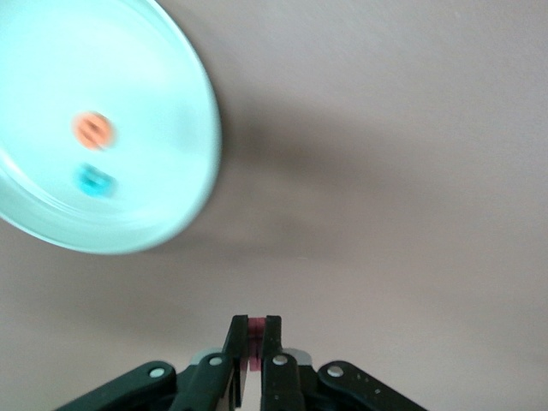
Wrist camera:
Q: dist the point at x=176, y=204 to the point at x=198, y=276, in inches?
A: approximately 3.1in
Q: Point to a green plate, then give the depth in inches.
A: x=184, y=201, 9.9in
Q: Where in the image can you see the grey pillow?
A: I'd need a view that shows the grey pillow, and this one doesn't.
